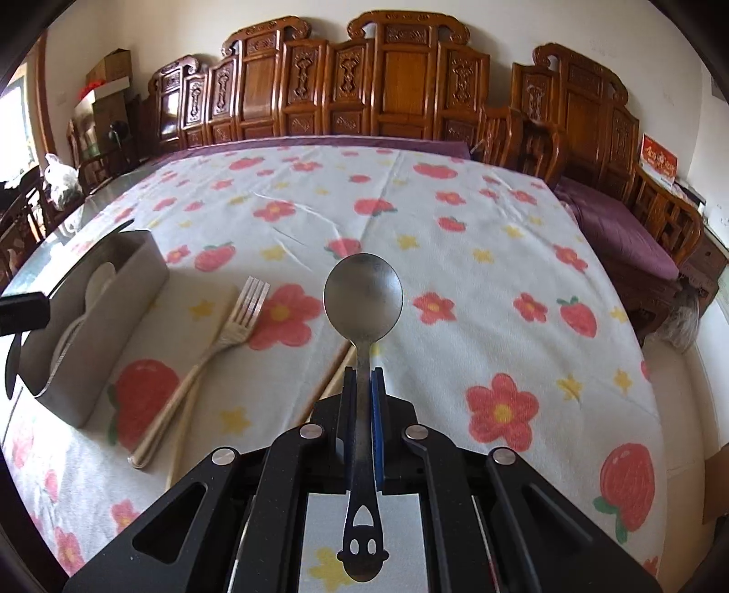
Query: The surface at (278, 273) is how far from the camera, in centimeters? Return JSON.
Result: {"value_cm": 25.2}
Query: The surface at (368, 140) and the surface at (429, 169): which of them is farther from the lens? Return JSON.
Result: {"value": "surface at (368, 140)"}
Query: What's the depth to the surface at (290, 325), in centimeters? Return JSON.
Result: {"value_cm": 20.9}
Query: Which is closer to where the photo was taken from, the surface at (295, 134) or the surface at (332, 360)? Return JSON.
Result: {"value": "surface at (332, 360)"}
